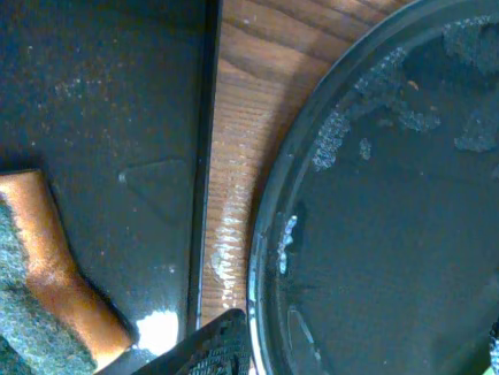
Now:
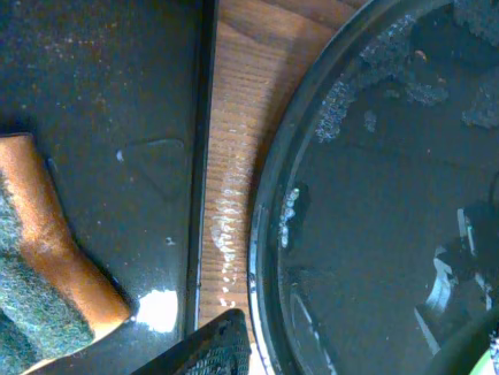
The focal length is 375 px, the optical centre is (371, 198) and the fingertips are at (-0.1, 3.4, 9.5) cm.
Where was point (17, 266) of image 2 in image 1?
[23, 299]
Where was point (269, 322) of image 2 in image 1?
[268, 348]
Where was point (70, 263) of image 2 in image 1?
[74, 294]
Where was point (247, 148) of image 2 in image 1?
[246, 178]
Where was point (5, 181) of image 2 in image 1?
[14, 217]
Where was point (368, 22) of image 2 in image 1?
[362, 56]
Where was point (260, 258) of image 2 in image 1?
[259, 285]
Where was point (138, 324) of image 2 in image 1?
[139, 351]
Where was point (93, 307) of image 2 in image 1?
[96, 337]
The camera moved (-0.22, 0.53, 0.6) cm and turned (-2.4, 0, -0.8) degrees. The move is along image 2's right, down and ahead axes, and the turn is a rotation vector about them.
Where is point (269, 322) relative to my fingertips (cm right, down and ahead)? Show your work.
Match in image 1: (268, 348)
Lens distortion: small
Corrected for the turn = (268, 348) rotated by (2.4, 0, 0.8) degrees = (268, 329)
Shift in y = 329 - 322 = 7 px, too small to triangulate
Estimated depth ≈ 19.8 cm
Right of the camera = (x - centre x) * depth / focal length = (269 - 371) * 19.8 / 375 = -5.4 cm
Down from the camera = (y - centre y) * depth / focal length = (322 - 198) * 19.8 / 375 = 6.5 cm
From the fingertips = (right, down, depth) - fingertips = (-5.4, 6.5, 19.8) - (-0.1, 3.4, 9.5) = (-5.3, 3.1, 10.3) cm
Would closing now pinch that exact spot? no
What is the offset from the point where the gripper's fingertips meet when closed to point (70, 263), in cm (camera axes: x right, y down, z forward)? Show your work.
Match in image 1: (74, 294)
Lens distortion: small
Corrected for the turn = (74, 294) rotated by (2.4, 0, 0.8) degrees = (76, 273)
Shift in y = 273 - 263 = 10 px
Pixels from centre = 273 - 198 = 75 px
Depth = (focal length * move down - pixels from centre * move ahead) / shift = (375 * 0.53 - 75 * 0.6) / 10 = (198.75 - 45) / 10 = 153.75 / 10 = 15.4 cm
Right of the camera = (x - centre x) * depth / focal length = (70 - 371) * 15.4 / 375 = -12.4 cm
Down from the camera = (y - centre y) * depth / focal length = (263 - 198) * 15.4 / 375 = 2.7 cm
From the fingertips = (right, down, depth) - fingertips = (-12.4, 2.7, 15.4) - (-0.1, 3.4, 9.5) = (-12.3, -0.7, 5.9) cm
Would closing now pinch that exact spot? no
